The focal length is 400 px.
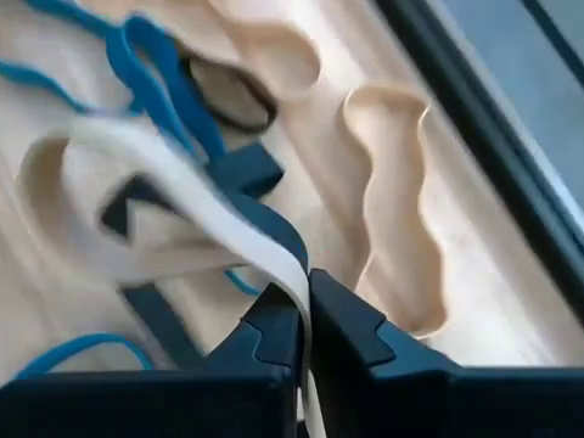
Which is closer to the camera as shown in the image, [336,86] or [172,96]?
[172,96]

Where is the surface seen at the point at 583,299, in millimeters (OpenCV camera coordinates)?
(162, 45, 229)

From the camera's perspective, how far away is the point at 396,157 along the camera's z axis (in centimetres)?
22.4

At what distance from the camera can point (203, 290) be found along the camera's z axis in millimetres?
192

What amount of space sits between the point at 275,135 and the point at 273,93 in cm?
2.3

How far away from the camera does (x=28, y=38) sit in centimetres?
20.1

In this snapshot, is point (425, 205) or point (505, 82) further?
point (505, 82)

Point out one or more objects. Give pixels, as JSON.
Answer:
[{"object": "tan rubber band", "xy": [177, 208]}]

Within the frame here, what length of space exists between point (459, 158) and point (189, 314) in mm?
177

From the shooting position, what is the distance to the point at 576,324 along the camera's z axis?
0.757 ft

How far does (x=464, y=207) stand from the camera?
23.3cm

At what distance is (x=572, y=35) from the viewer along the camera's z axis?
1.42 metres

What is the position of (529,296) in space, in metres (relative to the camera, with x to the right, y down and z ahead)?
(0.133, 0.043, 0.229)

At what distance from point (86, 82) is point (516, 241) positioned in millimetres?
255

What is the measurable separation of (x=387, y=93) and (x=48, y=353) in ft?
0.70

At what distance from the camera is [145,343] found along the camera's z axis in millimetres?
181

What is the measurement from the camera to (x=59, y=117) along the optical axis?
0.644ft

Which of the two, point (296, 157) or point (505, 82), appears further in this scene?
point (505, 82)
